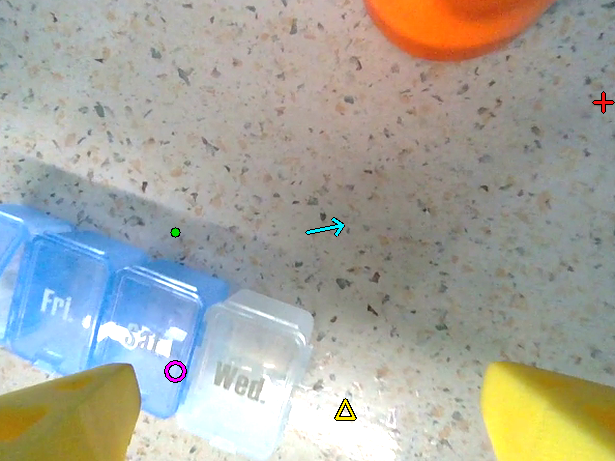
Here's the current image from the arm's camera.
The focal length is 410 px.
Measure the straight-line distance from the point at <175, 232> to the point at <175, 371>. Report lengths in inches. 1.7 in
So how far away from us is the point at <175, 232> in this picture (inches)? 5.2 in
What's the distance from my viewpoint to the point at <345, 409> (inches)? 5.0 in
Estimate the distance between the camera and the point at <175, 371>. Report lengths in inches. 4.4 in
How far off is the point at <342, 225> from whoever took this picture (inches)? 4.8 in
